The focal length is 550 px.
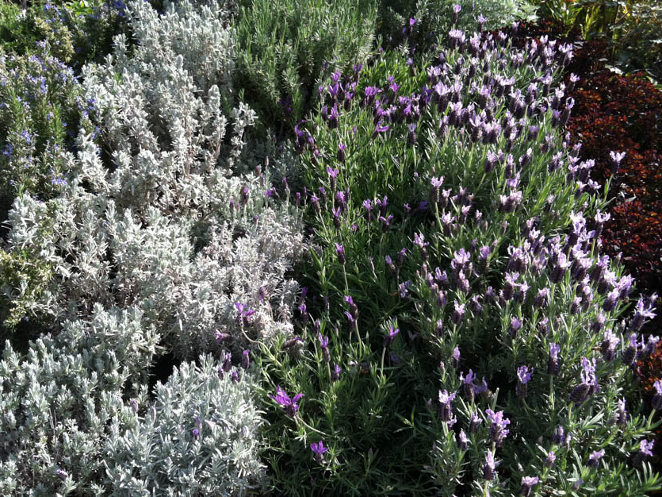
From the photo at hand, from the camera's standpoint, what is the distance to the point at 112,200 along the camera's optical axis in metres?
2.78

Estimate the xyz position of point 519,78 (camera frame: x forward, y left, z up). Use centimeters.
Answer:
(362, -123, 111)

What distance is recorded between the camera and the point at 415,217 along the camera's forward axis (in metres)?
3.07

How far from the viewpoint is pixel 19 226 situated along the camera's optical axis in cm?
250

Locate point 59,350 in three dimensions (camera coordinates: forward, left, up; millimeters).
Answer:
(2366, 1180, -442)

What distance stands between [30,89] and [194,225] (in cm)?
123

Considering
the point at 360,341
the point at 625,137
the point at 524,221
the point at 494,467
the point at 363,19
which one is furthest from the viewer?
the point at 363,19

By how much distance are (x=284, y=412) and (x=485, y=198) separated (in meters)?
1.50

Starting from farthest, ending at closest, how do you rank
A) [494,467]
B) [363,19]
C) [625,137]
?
[363,19] > [625,137] > [494,467]

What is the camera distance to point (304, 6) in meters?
4.06

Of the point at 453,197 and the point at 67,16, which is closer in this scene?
the point at 453,197

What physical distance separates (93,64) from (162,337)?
1.95 meters

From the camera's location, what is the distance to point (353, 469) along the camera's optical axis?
2092 millimetres

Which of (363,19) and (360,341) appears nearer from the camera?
(360,341)

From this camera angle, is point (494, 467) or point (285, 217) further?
point (285, 217)

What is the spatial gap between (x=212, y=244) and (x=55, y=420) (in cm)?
110

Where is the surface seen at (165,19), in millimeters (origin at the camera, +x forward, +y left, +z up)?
(3866, 1171, 1616)

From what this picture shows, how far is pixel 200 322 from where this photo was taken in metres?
2.56

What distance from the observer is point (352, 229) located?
2838 mm

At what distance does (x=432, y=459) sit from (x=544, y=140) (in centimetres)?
196

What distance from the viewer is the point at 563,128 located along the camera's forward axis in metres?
3.19

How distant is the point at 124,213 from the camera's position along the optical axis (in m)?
2.76

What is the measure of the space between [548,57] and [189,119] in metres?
2.31
